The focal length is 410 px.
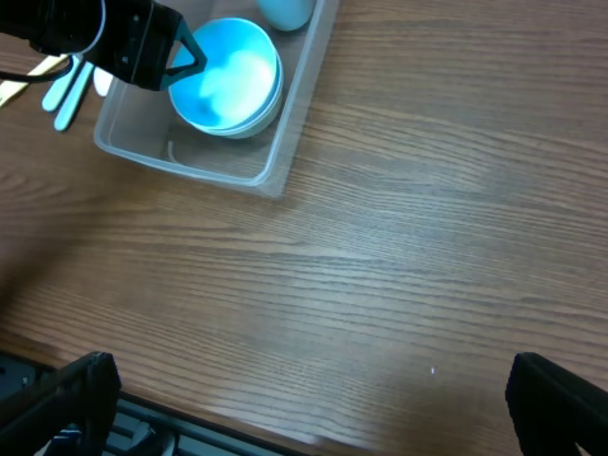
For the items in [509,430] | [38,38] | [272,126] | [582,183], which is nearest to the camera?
[38,38]

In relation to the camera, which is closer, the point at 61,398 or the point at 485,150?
the point at 61,398

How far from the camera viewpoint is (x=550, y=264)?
0.393 meters

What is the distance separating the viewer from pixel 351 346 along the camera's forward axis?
1.358 feet

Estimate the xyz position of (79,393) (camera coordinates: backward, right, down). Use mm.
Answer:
(-81, -45, 33)

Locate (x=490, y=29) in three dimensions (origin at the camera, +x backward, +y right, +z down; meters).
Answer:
(-0.445, 0.205, -0.218)

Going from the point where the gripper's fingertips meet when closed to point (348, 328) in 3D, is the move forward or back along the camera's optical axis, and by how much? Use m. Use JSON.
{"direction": "forward", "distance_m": 0.323}

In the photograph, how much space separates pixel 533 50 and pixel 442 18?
10.4 cm

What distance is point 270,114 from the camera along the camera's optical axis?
0.448 meters

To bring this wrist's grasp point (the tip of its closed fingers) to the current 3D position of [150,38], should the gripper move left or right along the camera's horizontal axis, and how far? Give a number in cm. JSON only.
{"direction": "left", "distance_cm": 12.4}

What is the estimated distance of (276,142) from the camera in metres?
0.377

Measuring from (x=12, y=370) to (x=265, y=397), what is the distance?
0.282 meters

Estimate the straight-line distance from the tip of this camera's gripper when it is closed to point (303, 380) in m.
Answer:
0.344

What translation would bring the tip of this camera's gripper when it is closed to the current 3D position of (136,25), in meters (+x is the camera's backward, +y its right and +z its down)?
(-0.228, -0.133, -0.194)

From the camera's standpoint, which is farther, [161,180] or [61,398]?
[161,180]

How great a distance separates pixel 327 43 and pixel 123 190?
0.298 m

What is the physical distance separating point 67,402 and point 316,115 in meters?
0.423

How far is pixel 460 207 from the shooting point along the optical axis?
0.418 m

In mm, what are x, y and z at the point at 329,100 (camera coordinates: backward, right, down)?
(-465, 30, -144)

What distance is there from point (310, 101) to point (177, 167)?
172mm

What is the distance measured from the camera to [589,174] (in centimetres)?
40.1

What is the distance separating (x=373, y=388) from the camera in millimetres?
403

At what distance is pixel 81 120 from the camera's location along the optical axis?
0.524 meters

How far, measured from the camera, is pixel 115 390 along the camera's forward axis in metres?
0.097

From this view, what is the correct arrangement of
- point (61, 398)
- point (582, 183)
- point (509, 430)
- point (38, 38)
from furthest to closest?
point (582, 183) → point (509, 430) → point (38, 38) → point (61, 398)

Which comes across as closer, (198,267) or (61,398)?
(61,398)

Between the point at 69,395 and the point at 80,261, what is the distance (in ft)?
1.528
